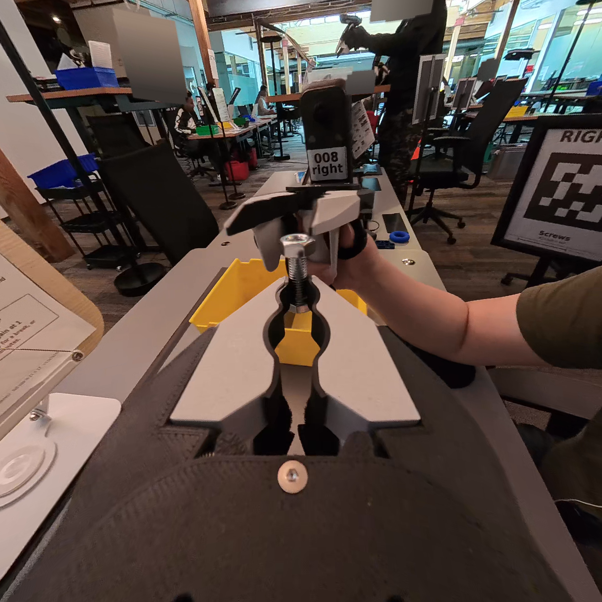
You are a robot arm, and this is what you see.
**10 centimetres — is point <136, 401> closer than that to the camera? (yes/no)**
yes

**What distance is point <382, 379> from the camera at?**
around 7.4 centimetres

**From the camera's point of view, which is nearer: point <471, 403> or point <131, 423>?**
point <131, 423>

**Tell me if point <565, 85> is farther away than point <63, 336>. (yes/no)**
yes

